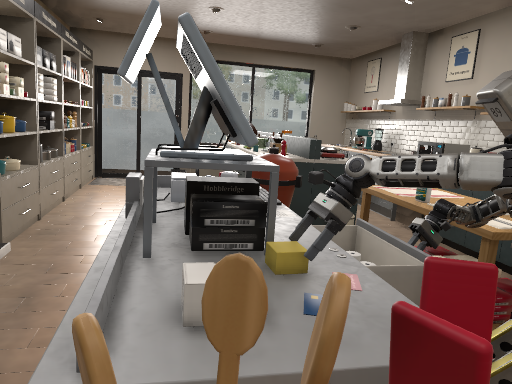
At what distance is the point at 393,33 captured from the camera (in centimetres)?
583.6

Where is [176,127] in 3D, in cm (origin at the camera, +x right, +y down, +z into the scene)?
(-20.0, -16.2, 97.3)

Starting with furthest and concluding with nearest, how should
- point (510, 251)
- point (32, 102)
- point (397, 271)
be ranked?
point (32, 102), point (510, 251), point (397, 271)

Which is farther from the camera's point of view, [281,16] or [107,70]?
[107,70]

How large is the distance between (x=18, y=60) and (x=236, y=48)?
458.8 cm

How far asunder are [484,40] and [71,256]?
511.0 centimetres

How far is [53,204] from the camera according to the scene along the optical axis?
15.948 ft

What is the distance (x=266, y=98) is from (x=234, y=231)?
29.594 feet

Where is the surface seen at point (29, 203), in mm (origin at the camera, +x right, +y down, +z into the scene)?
(-2320, 118, 3967)

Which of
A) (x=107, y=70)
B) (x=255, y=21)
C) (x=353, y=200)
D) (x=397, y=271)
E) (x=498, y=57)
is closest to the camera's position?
(x=353, y=200)

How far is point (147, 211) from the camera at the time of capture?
845 mm

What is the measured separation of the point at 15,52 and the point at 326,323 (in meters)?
4.26

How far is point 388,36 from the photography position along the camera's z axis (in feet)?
19.80

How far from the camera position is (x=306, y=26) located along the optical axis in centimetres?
577.7

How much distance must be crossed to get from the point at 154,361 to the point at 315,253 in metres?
0.40

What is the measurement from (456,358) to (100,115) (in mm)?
7895

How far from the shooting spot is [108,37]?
7056 mm

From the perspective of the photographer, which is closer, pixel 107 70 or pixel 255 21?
pixel 255 21

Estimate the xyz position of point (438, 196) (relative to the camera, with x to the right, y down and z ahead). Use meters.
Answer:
(1.248, 0.031, 2.649)

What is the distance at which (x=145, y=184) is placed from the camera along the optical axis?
0.83 m

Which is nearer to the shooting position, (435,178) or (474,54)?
(435,178)

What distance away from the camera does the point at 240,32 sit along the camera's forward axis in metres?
6.44

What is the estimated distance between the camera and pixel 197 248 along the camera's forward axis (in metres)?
0.93
